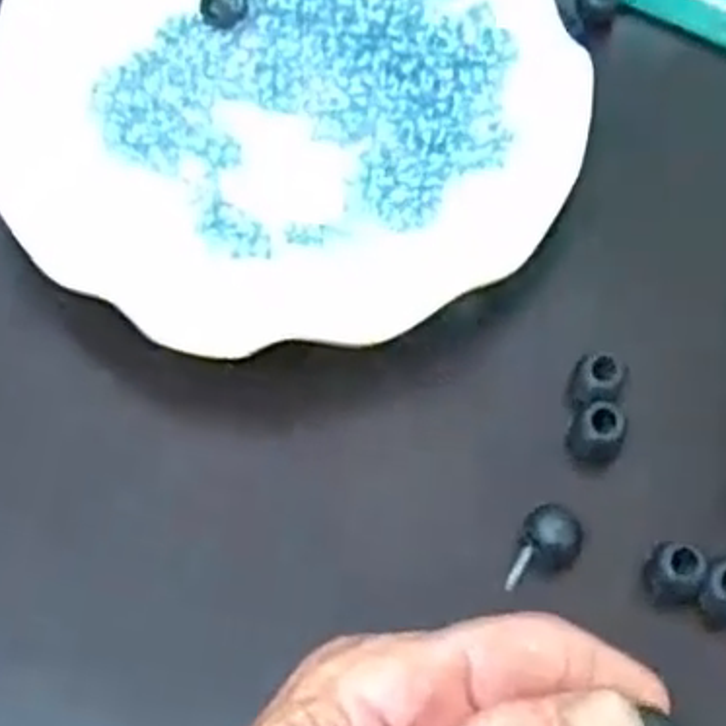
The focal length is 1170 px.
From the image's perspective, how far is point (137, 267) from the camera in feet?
1.106

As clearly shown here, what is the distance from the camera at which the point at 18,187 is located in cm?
34.5

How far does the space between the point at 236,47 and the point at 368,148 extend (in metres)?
0.061

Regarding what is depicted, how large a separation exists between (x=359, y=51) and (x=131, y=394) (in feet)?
1.276

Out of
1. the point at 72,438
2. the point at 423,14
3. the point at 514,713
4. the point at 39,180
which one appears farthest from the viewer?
the point at 72,438

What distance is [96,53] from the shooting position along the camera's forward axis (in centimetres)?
37.9

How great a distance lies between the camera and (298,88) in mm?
382

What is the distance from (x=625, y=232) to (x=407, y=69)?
11.1 cm

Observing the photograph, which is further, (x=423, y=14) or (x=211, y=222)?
(x=423, y=14)

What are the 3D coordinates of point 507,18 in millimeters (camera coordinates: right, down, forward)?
(47, -112, 384)

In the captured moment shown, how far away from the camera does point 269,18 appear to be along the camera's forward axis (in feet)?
1.289

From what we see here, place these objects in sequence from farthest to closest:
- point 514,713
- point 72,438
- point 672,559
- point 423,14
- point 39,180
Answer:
point 72,438 → point 423,14 → point 39,180 → point 672,559 → point 514,713

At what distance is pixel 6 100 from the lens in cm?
35.9

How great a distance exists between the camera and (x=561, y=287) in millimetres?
445

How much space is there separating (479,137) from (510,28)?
1.71 inches

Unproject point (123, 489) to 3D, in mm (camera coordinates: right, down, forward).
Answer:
(-154, 81, 746)

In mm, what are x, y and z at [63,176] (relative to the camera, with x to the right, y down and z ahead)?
(-91, -57, 354)

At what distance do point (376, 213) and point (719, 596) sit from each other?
149 mm

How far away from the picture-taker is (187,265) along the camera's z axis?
34.2cm

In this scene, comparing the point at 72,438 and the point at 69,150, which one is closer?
the point at 69,150

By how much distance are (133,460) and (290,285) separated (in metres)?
0.423

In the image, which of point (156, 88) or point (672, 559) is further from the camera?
point (156, 88)

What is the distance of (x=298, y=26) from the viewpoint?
0.392 m
